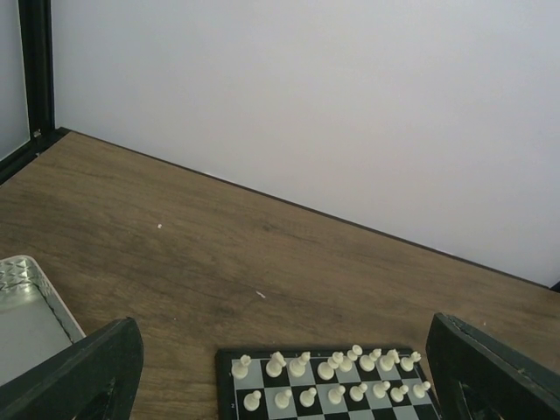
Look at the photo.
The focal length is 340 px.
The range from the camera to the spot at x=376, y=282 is 23.4 inches.
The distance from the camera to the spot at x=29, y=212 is 17.5 inches.
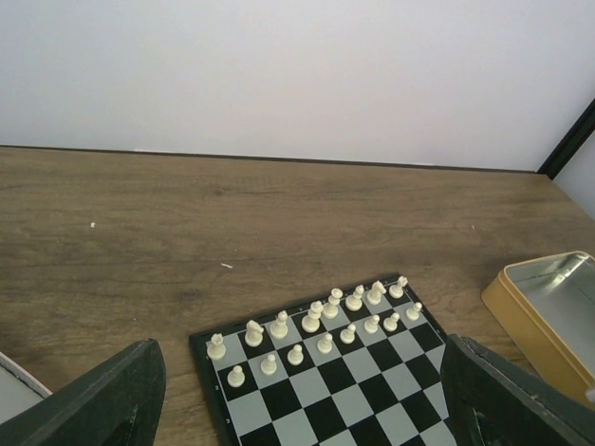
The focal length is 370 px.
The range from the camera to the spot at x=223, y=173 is 24.0 inches.
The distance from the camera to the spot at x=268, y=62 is 22.6 inches.
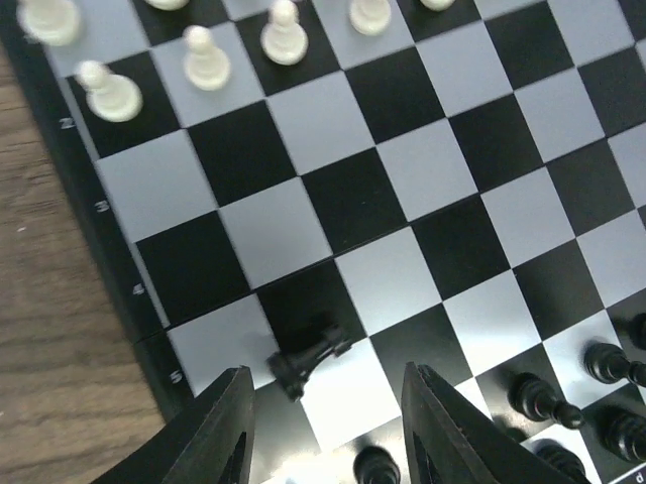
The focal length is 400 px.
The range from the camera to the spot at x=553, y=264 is 6.2 inches.
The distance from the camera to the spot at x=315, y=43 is 5.9 inches.
